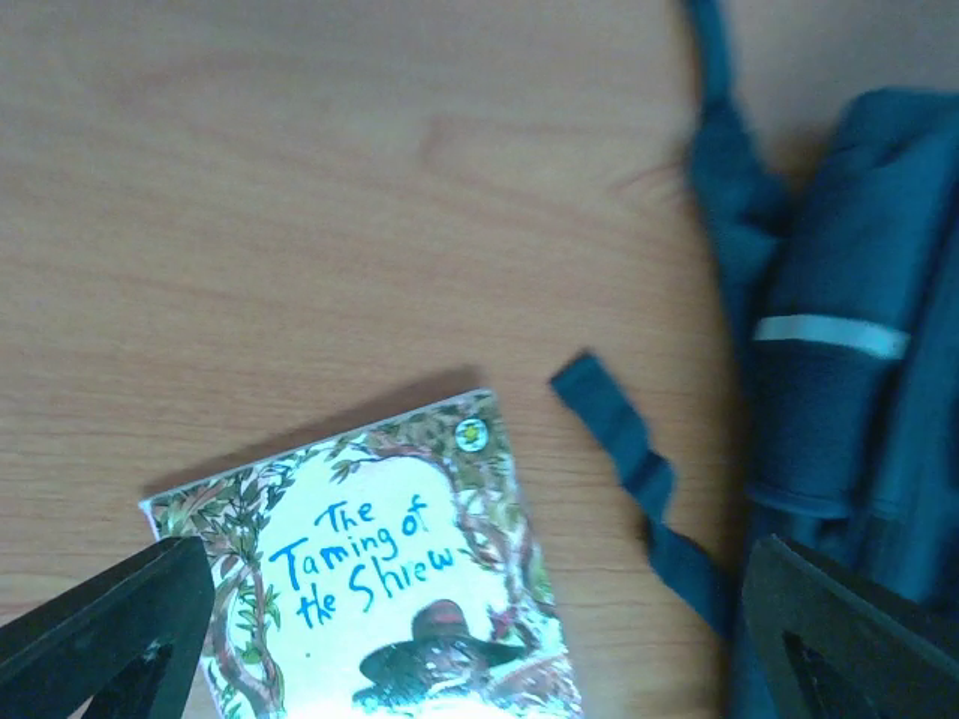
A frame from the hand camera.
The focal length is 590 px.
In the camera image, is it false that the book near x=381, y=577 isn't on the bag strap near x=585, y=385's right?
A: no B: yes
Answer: A
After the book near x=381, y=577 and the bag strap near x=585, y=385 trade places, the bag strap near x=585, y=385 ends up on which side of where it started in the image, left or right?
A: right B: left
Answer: B
